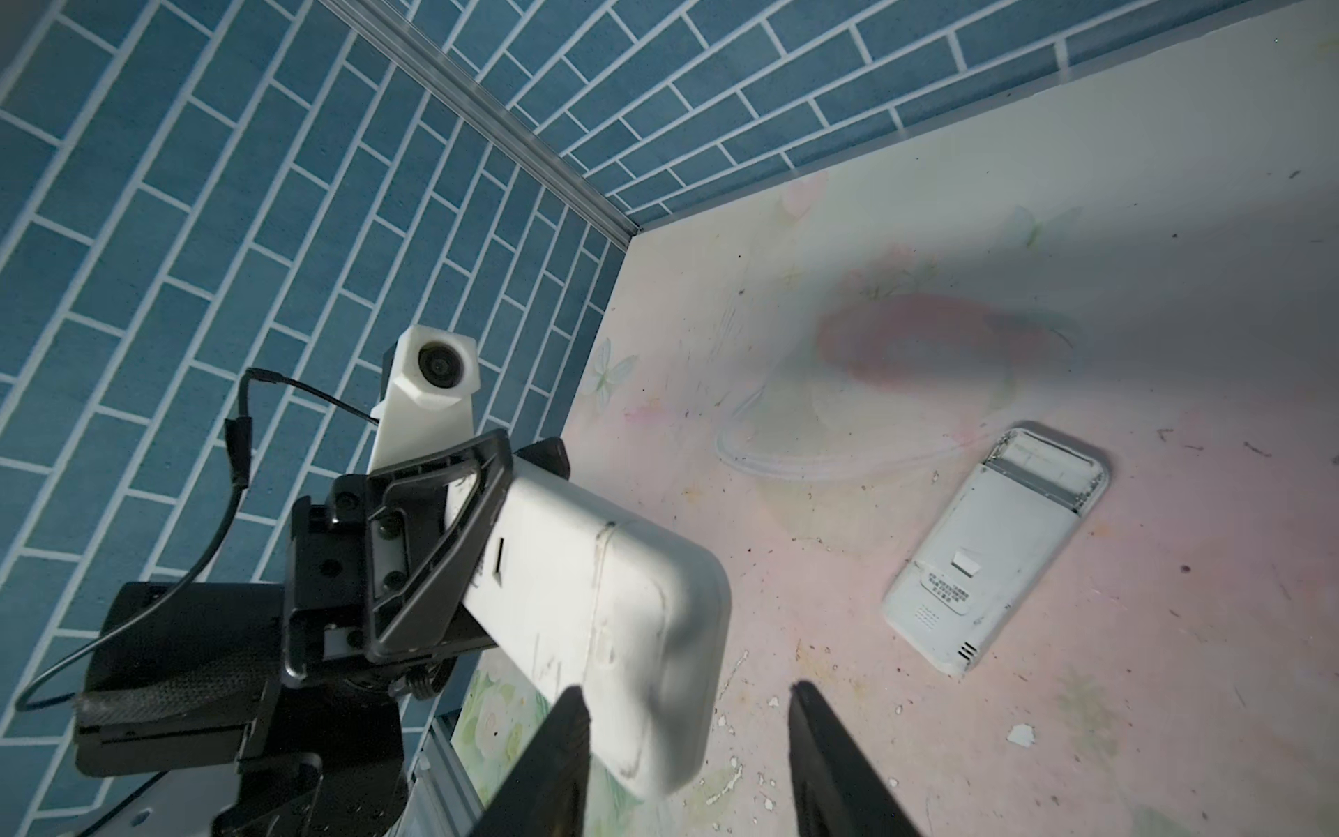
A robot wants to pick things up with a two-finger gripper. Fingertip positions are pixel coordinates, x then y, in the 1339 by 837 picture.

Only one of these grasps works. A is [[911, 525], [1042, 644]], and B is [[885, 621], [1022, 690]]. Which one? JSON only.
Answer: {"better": "A", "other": "off_balance"}

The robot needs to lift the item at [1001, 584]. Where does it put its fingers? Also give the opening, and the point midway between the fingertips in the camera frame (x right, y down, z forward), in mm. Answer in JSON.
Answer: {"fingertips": [[932, 512], [1061, 595]], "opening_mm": 75, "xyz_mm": [180, 60, 274]}

